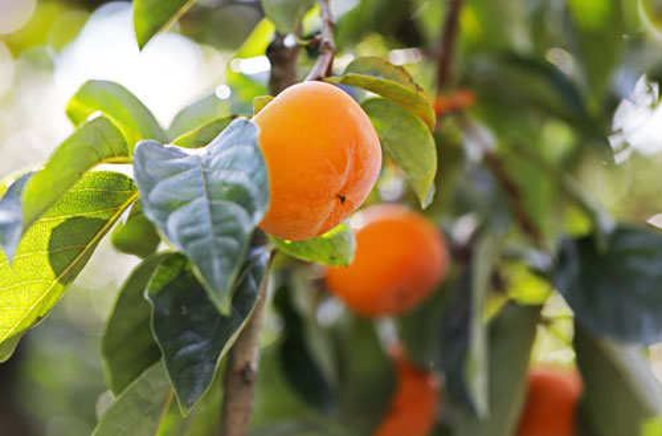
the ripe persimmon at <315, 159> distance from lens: 46 centimeters.
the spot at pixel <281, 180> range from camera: 46 centimeters.
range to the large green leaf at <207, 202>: 42 centimeters.
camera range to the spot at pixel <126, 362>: 59 centimeters.
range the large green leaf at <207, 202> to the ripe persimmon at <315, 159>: 6 centimeters.
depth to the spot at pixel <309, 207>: 46 centimeters.
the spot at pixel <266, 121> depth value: 47 centimeters.
